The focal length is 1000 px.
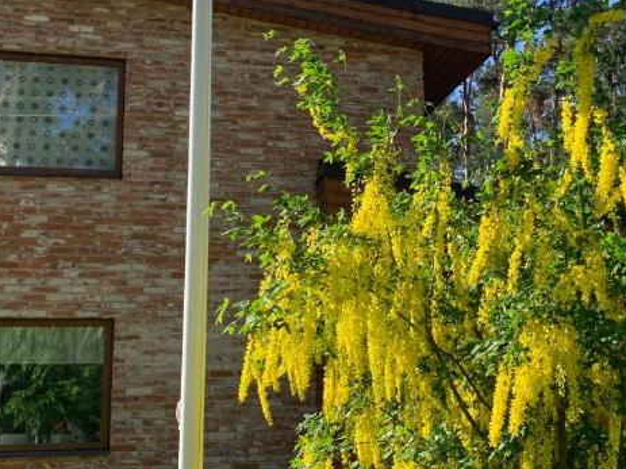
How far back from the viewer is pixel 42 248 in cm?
1158

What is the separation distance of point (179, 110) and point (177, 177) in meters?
0.84

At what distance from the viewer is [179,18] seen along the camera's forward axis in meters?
12.4

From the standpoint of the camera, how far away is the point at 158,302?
11647 mm

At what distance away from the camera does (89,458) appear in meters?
11.2

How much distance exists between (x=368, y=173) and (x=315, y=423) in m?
1.22

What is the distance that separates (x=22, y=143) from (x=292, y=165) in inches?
123

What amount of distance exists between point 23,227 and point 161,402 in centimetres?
251

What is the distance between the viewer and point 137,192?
11864 millimetres

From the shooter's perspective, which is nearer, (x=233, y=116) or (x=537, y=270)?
(x=537, y=270)

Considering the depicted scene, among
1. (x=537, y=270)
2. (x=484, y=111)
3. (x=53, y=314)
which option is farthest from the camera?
(x=484, y=111)

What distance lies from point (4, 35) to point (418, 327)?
9.12m

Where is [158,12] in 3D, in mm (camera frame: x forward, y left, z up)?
(12358, 1887, 2739)

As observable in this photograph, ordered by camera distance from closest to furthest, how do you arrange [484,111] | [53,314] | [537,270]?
1. [537,270]
2. [53,314]
3. [484,111]

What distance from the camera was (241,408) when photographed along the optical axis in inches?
451

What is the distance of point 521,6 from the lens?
425 cm

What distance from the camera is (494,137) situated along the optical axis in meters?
4.97

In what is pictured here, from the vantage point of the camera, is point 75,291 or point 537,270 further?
point 75,291

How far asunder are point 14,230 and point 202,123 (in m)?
6.09

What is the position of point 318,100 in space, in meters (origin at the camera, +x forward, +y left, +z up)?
(4.70, -0.03, 0.64)

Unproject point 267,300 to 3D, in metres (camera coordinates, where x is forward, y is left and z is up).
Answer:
(4.63, 0.21, -0.30)

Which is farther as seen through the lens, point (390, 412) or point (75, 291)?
point (75, 291)

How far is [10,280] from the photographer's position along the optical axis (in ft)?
37.6
